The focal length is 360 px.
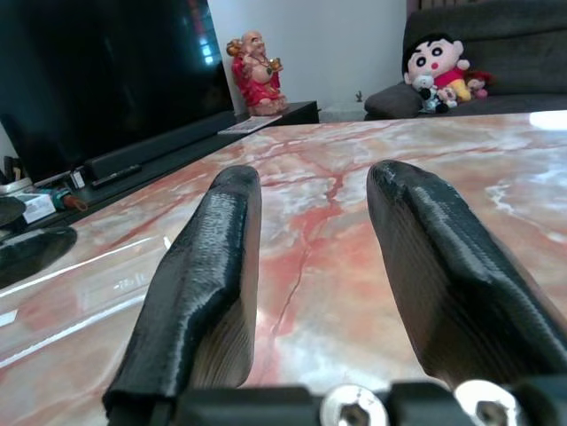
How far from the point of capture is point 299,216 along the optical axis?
0.41m

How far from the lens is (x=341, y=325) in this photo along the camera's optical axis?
0.24m

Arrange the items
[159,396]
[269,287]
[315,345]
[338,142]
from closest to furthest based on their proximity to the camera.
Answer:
1. [159,396]
2. [315,345]
3. [269,287]
4. [338,142]

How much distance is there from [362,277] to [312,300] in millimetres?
47

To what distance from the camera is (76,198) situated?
1.14 meters

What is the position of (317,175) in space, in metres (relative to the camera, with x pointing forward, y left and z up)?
(0.510, -0.049, 0.048)

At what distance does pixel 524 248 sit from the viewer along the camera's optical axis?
28.0 centimetres

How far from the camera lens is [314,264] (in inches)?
12.26

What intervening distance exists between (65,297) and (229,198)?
34.3cm

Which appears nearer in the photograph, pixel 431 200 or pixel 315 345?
pixel 431 200

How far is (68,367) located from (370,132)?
561 mm

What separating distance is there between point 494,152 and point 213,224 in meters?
0.48

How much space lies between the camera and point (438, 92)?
165.3 centimetres

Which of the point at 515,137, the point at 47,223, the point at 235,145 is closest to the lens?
the point at 515,137

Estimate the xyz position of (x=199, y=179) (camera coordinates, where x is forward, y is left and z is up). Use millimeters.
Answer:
(625, 146, 51)

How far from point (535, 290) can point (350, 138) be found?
1.971 feet

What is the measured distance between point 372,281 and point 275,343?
0.09 metres

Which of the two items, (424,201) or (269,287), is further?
(269,287)

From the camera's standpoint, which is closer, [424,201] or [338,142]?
[424,201]

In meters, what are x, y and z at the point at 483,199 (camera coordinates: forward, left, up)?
(0.355, -0.200, 0.010)

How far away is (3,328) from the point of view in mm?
307

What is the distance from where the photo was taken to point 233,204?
7.0 cm

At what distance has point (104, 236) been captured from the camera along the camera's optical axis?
1.594 ft
